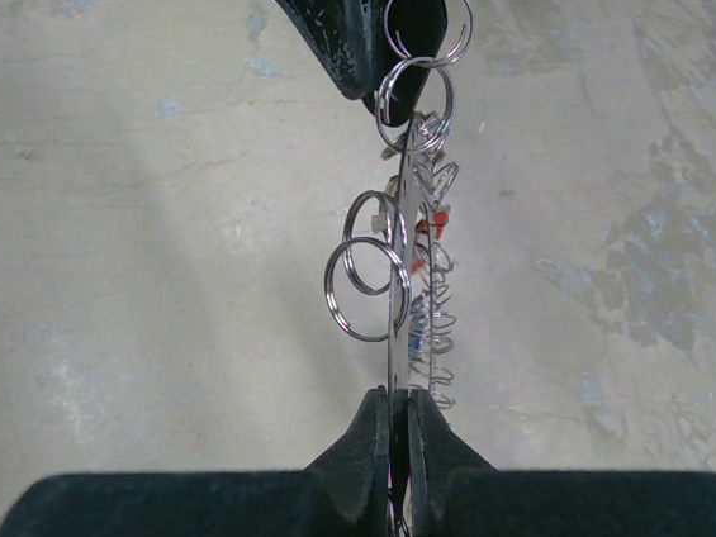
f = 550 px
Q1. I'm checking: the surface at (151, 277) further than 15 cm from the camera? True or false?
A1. True

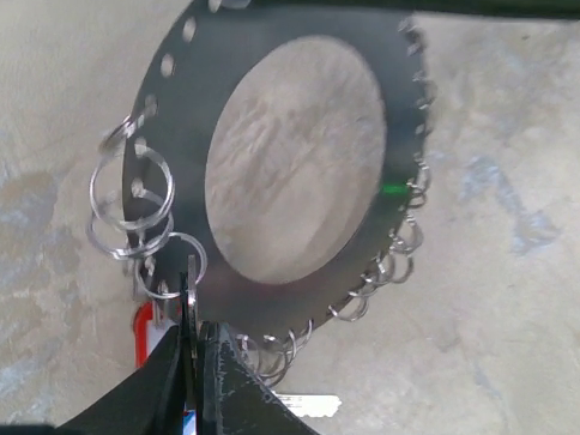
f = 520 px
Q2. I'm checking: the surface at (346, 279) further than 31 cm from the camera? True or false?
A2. False

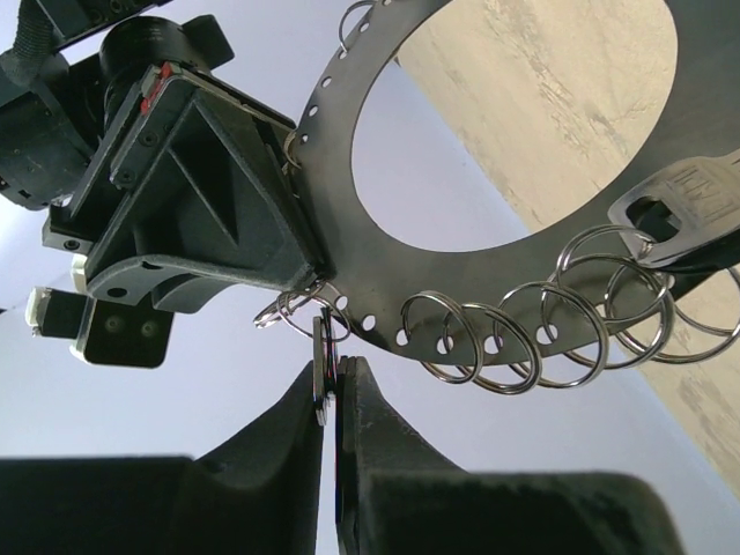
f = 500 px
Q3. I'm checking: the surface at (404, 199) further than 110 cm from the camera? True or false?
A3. False

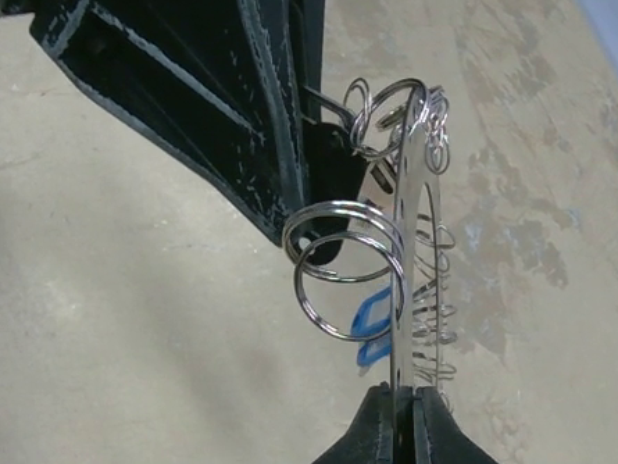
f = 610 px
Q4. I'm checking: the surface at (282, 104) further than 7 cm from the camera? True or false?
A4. True

